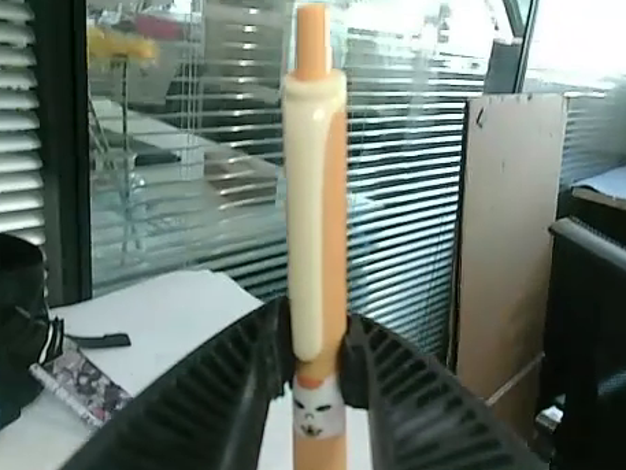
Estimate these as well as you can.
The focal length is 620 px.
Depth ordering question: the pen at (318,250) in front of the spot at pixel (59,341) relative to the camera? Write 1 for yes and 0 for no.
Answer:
1
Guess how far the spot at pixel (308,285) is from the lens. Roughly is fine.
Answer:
Around 122 mm
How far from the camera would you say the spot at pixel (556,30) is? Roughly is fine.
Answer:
Around 1199 mm
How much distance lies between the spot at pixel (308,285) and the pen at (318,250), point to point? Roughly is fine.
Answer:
Around 8 mm
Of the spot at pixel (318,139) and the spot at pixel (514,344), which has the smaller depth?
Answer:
The spot at pixel (318,139)
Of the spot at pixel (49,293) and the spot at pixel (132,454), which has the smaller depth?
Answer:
The spot at pixel (132,454)
